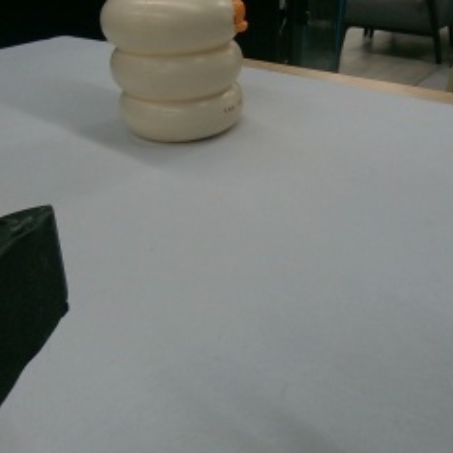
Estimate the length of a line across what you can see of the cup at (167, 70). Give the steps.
True size ≈ 9.6 cm
Edge pixels: (112, 70), (240, 70)
Size in pixels = 240 - 112 = 128 px
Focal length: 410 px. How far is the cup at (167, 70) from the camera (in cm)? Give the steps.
Depth = focal length * true size / size in pixels = 410 * 9.6 / 128 = 30.8 cm
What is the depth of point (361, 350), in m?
0.161
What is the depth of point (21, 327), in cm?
7.5
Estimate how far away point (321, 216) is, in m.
0.237
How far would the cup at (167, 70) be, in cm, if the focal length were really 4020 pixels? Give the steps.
Depth = focal length * true size / size in pixels = 4020 * 9.6 / 128 = 301.5 cm
